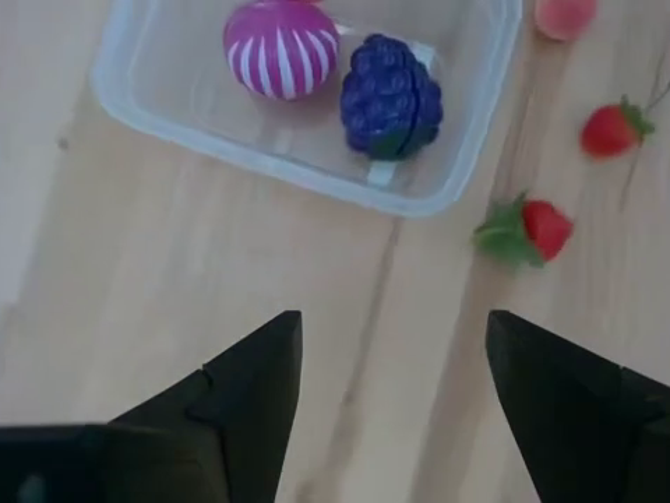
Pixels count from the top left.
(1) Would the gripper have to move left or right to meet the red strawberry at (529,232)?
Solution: right
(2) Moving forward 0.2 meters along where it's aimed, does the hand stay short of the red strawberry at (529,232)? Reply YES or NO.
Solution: NO
